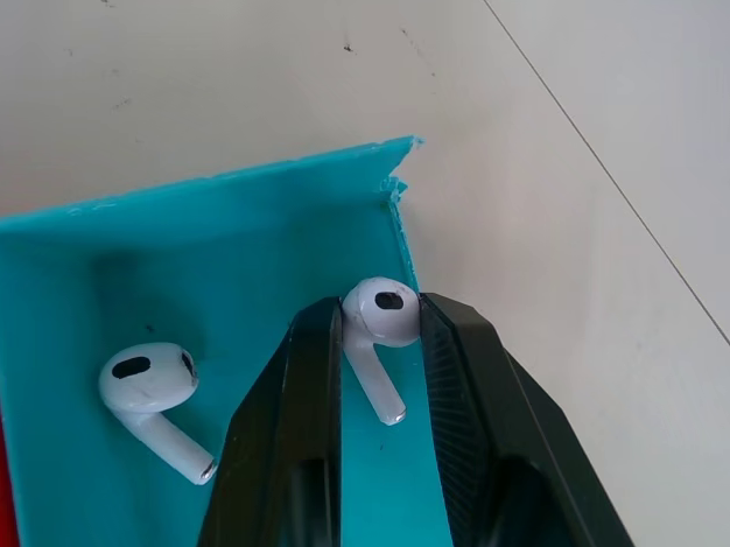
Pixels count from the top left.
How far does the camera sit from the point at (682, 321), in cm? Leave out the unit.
14.0

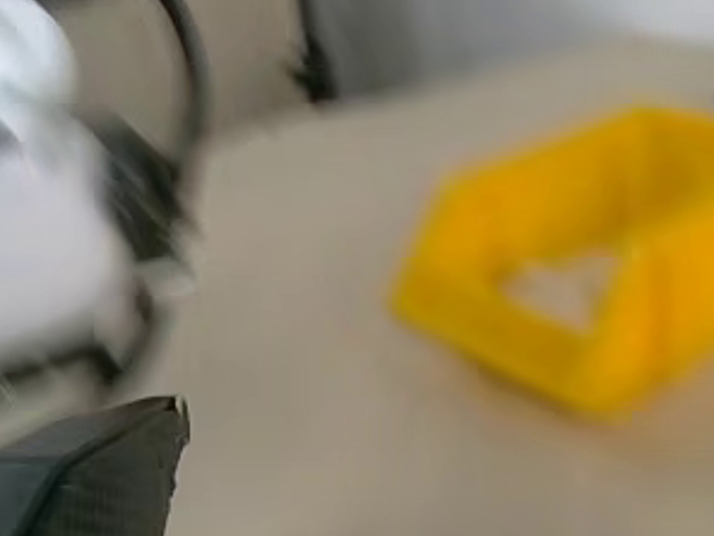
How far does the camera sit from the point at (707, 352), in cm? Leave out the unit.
41.9

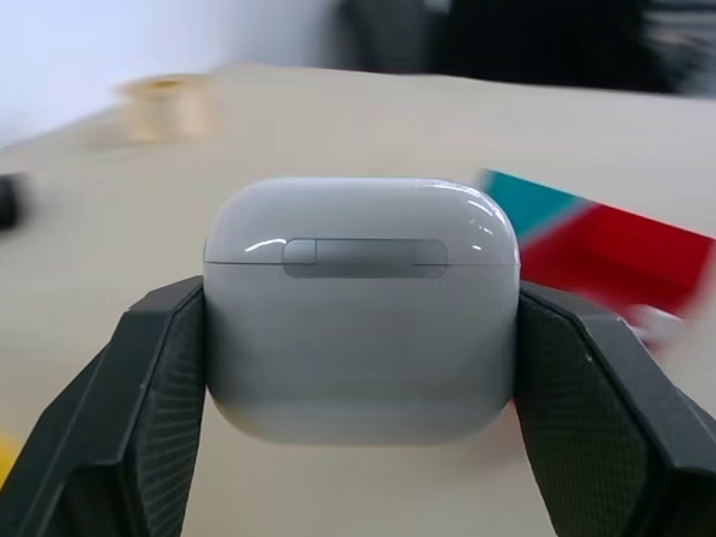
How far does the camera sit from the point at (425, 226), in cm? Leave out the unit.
8.8

